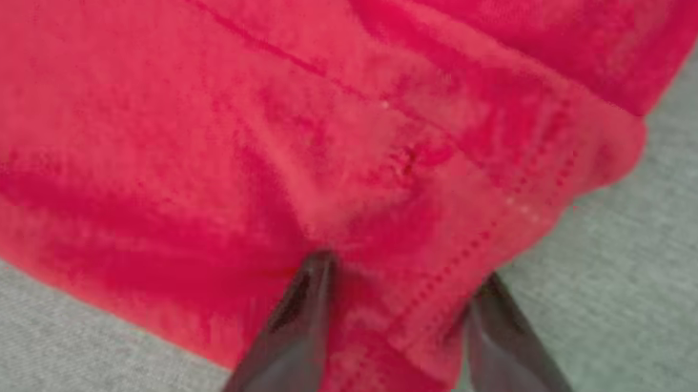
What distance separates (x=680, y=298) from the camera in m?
0.073

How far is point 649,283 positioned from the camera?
0.074 m

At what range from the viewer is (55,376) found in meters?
0.109

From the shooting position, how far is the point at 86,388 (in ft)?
0.354

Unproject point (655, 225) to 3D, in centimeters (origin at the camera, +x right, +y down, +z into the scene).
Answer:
(5.0, 0.5, 7.2)

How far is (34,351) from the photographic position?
0.109m

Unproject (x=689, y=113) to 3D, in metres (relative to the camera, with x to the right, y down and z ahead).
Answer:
(0.052, -0.013, 0.068)

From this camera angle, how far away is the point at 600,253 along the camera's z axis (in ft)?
0.244

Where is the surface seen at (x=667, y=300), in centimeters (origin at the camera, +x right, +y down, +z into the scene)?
(5.4, 1.8, 7.4)

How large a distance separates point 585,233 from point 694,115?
24 millimetres

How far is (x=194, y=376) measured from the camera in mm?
102

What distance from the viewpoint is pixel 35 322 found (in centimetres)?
10.7

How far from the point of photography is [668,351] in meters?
0.075
